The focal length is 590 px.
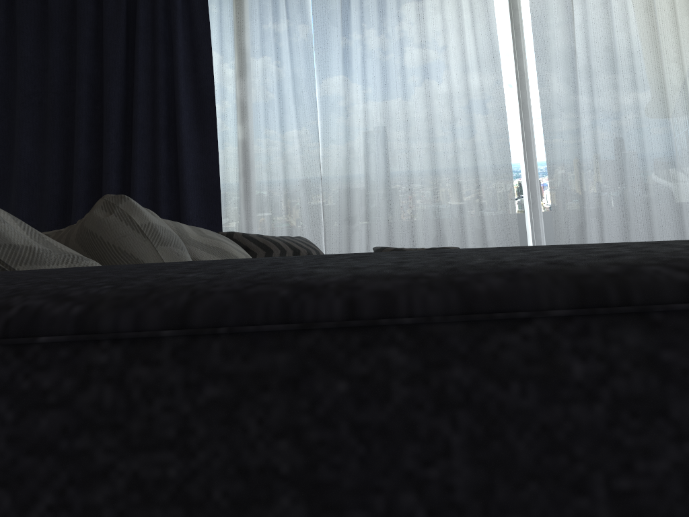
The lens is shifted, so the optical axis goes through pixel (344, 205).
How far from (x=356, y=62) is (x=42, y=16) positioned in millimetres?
2020

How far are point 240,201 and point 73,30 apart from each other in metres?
1.54

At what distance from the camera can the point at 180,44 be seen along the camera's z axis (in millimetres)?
3619

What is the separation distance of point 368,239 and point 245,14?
1590 millimetres

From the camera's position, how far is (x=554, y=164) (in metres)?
3.35

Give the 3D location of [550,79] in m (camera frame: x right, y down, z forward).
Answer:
(1.18, -0.72, 3.41)

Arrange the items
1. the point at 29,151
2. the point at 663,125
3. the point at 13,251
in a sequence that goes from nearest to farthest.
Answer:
the point at 13,251 < the point at 663,125 < the point at 29,151

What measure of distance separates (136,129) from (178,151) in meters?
0.29

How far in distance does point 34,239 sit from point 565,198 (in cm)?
318

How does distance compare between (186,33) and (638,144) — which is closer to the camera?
(638,144)

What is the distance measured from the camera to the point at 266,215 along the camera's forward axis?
3.55m

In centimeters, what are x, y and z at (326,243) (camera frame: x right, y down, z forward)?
(-10, 22, 347)

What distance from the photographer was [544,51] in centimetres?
343

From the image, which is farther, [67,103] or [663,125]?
[67,103]

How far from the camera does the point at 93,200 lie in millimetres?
3606

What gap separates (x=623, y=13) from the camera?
3.42 metres

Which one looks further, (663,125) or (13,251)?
(663,125)

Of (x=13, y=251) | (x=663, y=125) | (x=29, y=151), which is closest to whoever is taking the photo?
(x=13, y=251)

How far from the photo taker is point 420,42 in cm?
353

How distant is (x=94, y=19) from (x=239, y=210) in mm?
1527

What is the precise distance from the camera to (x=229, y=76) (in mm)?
3683

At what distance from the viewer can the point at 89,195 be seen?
3.59 metres

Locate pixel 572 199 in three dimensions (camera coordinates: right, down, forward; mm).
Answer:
(1275, -33, 3318)
